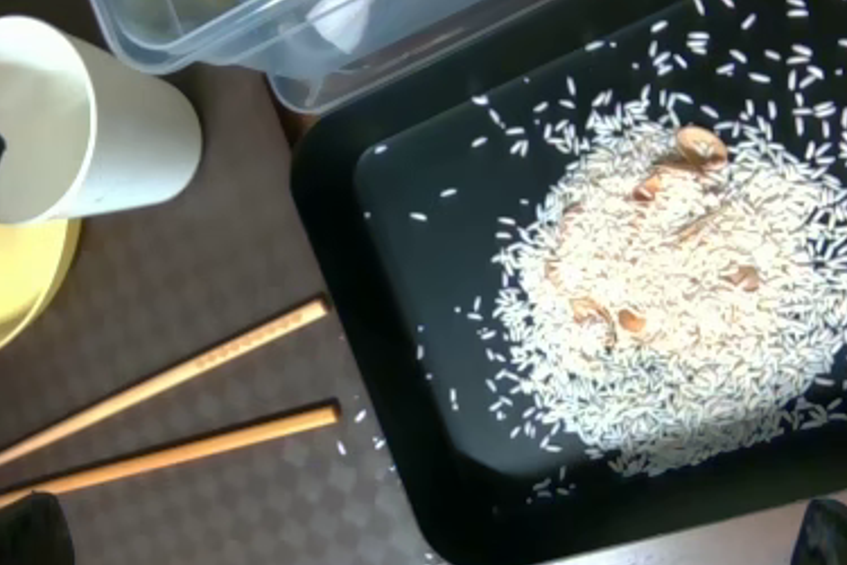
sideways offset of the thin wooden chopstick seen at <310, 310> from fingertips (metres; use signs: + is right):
-0.051
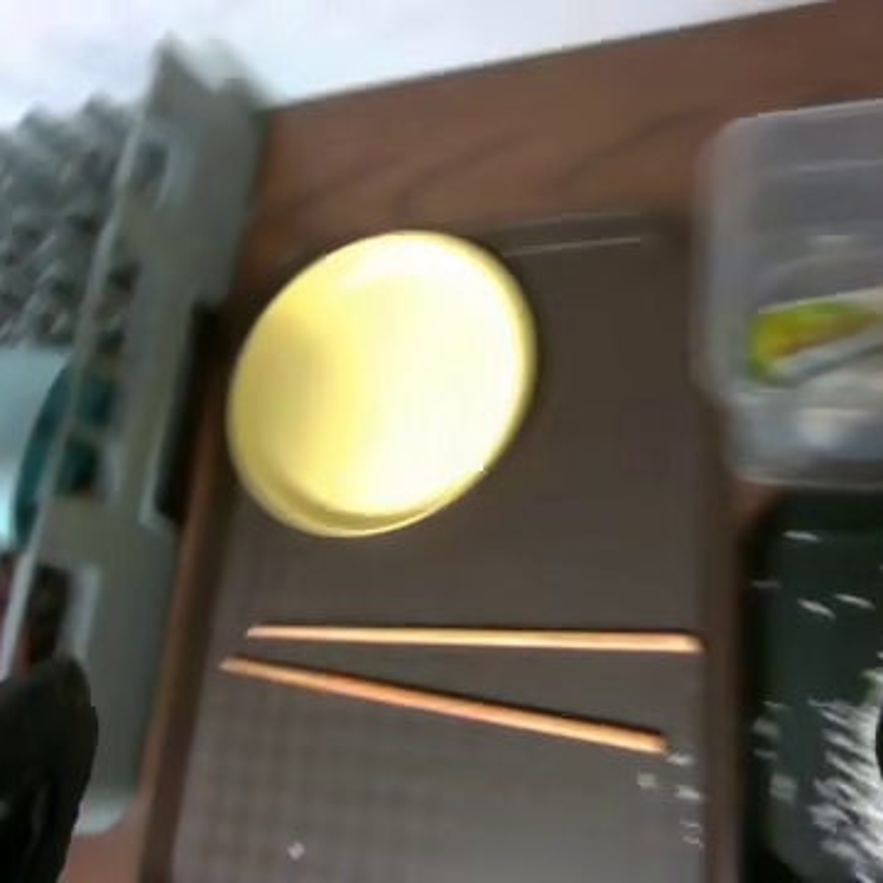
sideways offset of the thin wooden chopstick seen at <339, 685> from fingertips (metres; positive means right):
-0.074
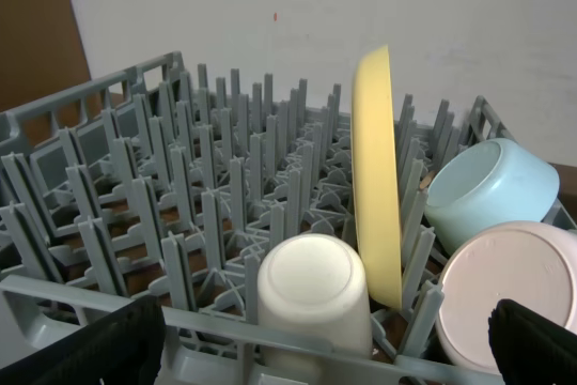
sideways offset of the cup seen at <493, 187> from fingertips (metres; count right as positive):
+0.128
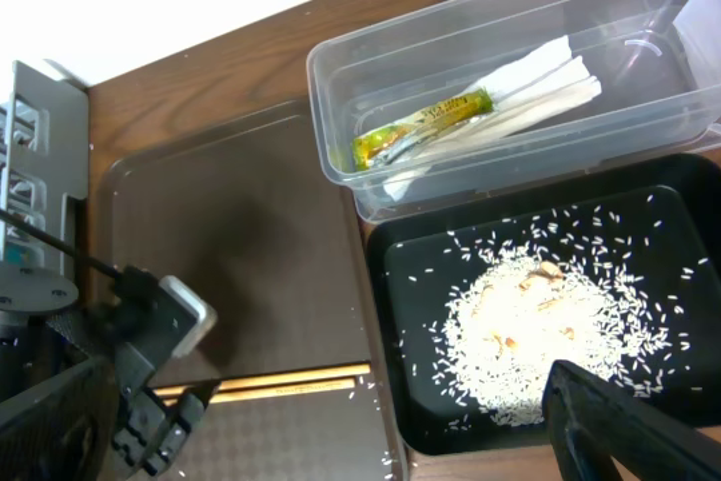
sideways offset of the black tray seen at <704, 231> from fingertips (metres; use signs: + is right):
+0.296
